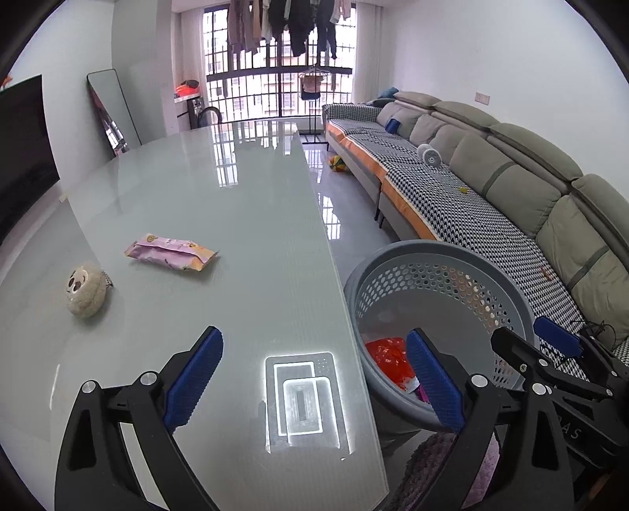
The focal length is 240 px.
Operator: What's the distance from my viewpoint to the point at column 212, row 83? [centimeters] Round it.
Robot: 267 centimeters.
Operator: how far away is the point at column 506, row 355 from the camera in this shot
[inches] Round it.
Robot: 4 inches.
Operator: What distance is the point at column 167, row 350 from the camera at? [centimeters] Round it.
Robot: 17 centimeters.
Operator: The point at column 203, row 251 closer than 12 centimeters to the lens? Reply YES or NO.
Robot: NO.
